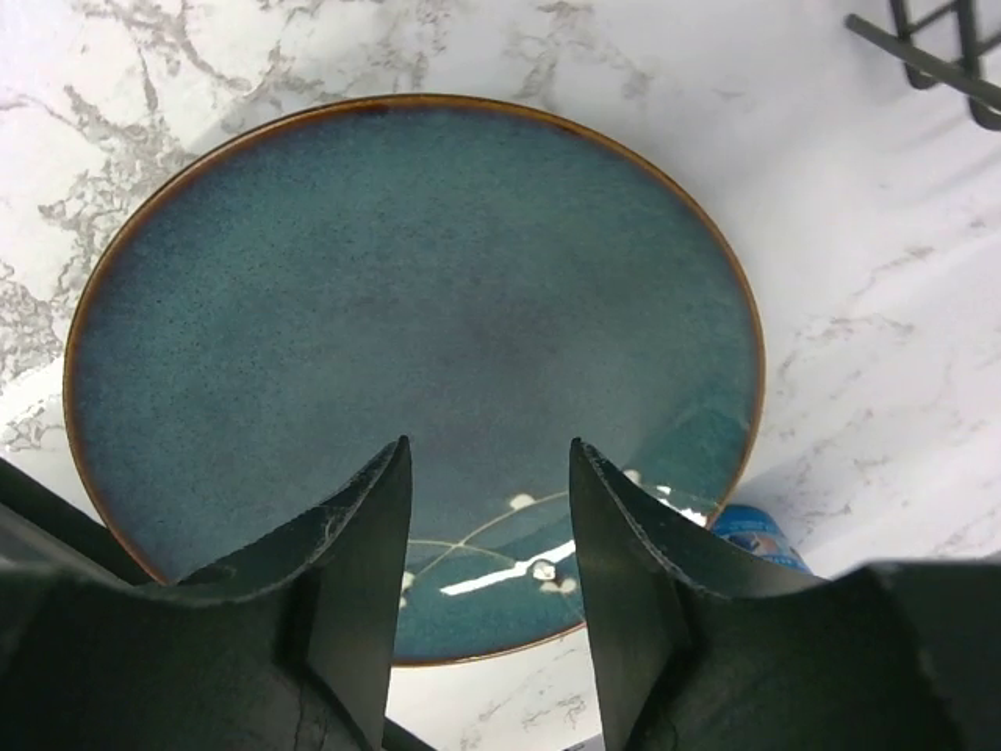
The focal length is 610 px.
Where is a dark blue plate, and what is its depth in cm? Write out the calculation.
Pixel: (407, 346)
Edge pixels: (101, 260), (737, 479)
Span in the image = sqrt((737 - 101)^2 + (479 - 260)^2) = 673 px
Actual span ≈ 20.4 cm
Depth = focal length * actual span / span in the image = 610 * 20.4 / 673 = 18.5 cm
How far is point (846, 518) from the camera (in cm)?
28.4
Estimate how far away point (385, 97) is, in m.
0.139
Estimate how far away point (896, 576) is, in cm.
3.4
